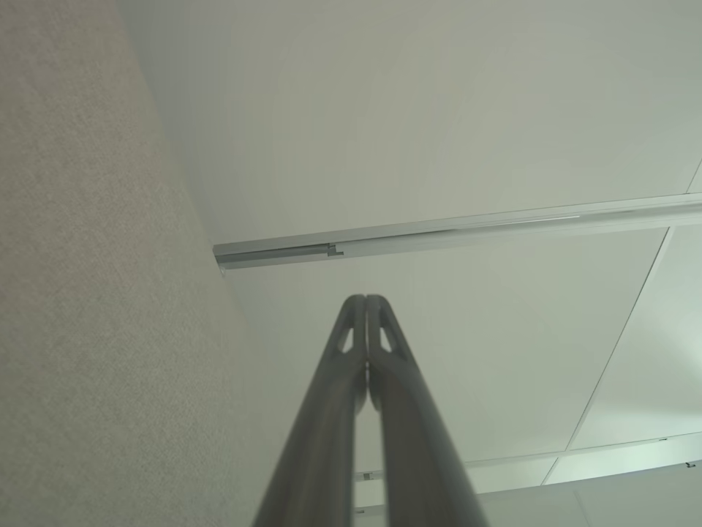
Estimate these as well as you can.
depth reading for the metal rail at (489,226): 0.732m
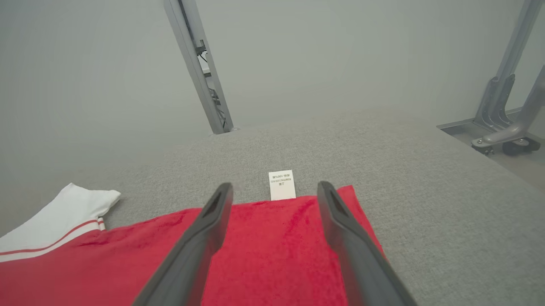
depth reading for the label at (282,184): 0.206m
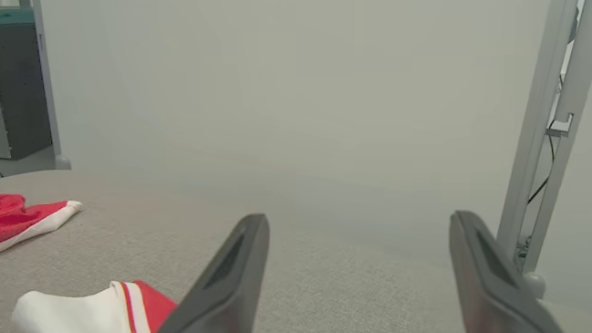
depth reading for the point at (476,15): 0.600m
